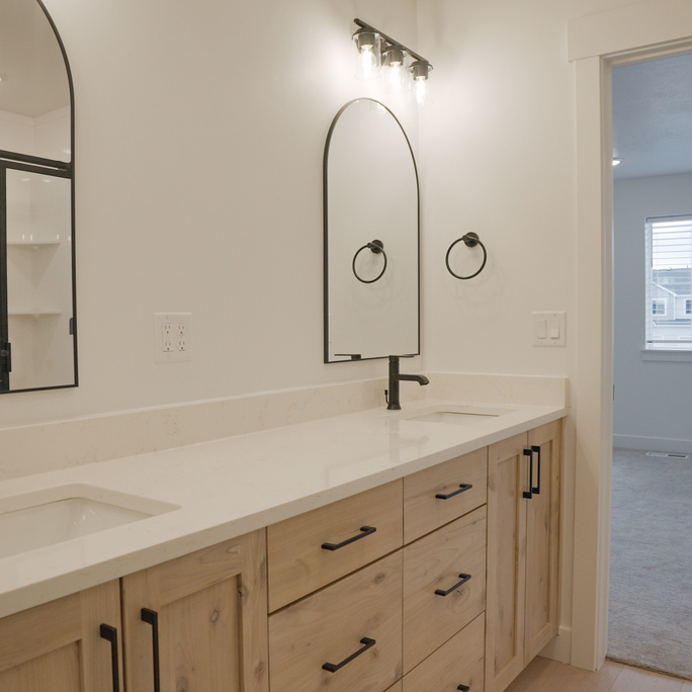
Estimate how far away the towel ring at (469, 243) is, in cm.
265.1
